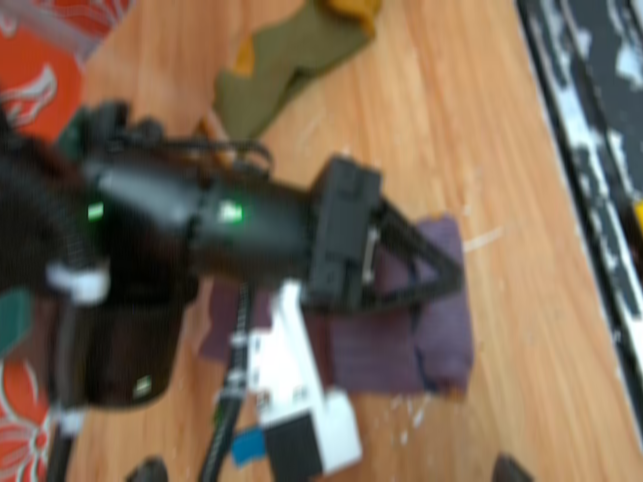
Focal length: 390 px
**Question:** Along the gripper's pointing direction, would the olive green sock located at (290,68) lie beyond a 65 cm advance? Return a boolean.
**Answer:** false

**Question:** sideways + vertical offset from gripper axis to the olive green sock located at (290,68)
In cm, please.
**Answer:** left: 2.6, up: 7.3

